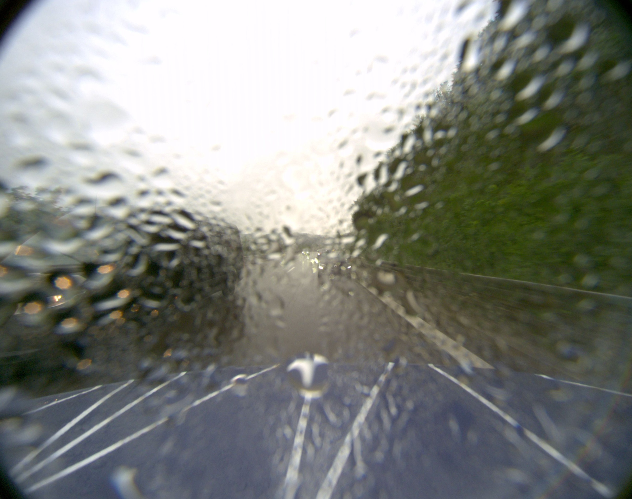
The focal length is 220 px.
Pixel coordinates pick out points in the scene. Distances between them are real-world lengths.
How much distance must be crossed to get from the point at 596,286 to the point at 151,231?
8075mm

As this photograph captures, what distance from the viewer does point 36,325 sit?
8.84 ft

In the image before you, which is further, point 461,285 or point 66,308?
point 461,285

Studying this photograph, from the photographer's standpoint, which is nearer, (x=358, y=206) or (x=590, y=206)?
(x=590, y=206)

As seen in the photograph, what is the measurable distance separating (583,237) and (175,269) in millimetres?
8745

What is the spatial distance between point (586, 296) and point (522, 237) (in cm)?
241

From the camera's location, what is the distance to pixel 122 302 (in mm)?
3428

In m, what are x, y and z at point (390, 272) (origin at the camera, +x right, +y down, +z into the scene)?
(3.30, 0.90, 10.01)

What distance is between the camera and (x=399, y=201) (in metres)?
21.8

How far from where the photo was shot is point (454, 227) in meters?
9.40

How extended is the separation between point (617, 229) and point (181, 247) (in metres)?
8.78

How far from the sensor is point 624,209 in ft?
12.1

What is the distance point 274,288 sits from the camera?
379 inches

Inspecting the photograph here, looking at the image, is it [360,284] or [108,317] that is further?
[360,284]

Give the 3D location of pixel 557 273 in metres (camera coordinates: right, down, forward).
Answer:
(4.84, 0.43, 4.48)

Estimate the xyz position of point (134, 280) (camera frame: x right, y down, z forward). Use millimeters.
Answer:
(-3015, 476, 3661)

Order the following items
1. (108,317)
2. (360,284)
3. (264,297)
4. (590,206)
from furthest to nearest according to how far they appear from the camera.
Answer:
(360,284) → (264,297) → (590,206) → (108,317)

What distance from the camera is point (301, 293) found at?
8.32 m

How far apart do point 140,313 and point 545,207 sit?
32.6 ft

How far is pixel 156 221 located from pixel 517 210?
9507 millimetres

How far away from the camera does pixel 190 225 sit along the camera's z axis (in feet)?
18.6

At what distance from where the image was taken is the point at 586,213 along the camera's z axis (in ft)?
15.0

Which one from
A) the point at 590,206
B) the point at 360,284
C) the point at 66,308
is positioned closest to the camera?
the point at 66,308
